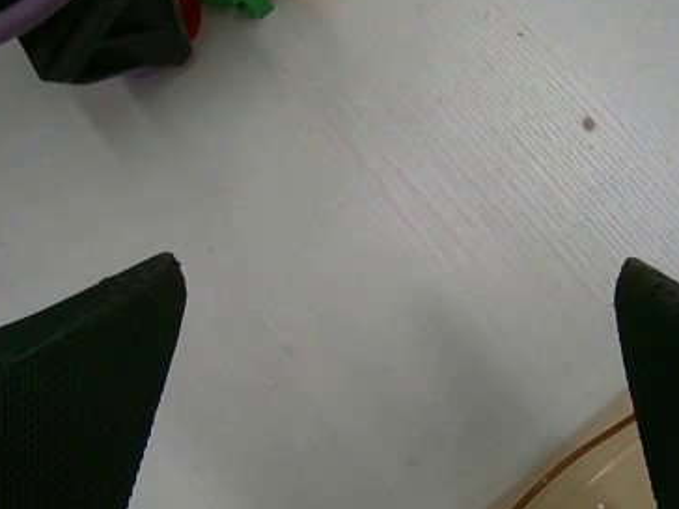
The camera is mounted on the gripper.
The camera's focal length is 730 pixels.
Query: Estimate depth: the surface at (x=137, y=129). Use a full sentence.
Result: The camera's distance to the surface at (x=137, y=129) comes out to 391 millimeters.
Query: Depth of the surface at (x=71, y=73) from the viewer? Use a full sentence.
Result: The camera's distance to the surface at (x=71, y=73) comes out to 310 millimeters.
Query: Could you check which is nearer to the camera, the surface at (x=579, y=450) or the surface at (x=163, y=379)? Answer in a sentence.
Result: The nearer to the camera, of the surface at (x=579, y=450) and the surface at (x=163, y=379), is the surface at (x=163, y=379).
